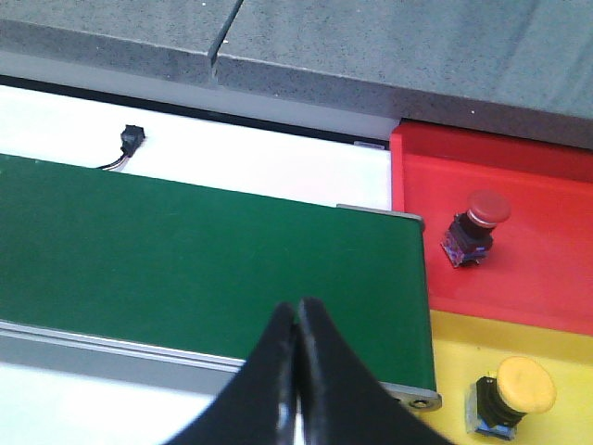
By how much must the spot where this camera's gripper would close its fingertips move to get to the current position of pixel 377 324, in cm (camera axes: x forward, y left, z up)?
(20.0, -5.4, -4.6)

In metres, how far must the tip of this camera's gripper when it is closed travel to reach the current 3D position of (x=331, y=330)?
0.023

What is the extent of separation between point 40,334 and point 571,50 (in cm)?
63.6

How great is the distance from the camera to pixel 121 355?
30.2cm

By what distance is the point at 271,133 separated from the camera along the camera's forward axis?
549mm

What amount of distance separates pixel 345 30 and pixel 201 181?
0.829 ft

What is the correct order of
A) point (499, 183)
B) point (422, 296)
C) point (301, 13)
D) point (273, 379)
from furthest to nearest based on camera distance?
point (301, 13), point (499, 183), point (422, 296), point (273, 379)

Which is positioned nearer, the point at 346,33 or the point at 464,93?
the point at 464,93

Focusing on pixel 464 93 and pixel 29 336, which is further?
pixel 464 93

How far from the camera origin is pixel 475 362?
0.376 metres

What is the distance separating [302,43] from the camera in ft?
1.698

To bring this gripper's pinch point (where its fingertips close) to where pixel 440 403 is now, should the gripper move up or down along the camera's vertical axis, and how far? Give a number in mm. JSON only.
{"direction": "down", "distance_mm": 90}

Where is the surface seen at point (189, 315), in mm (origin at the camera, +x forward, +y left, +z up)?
(309, 75, -70)

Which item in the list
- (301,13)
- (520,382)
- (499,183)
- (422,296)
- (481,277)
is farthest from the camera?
(301,13)

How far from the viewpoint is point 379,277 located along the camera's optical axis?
343 mm

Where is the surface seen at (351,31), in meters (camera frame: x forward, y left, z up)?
(0.546, -0.063, 0.216)

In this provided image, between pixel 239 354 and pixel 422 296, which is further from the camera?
pixel 422 296

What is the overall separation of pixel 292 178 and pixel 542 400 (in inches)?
12.20

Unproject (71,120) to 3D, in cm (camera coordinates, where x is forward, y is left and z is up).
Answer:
(52.4, 26.0, 10.5)

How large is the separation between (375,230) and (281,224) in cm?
7.8

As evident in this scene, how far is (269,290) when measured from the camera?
32.8 centimetres

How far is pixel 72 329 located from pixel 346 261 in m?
0.194

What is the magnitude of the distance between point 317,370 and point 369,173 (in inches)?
17.75

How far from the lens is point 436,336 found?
1.257ft

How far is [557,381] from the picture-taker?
0.372m

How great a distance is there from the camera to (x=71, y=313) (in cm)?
30.2

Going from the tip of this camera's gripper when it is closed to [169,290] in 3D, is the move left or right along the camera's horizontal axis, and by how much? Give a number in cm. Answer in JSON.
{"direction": "left", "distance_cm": 9.2}
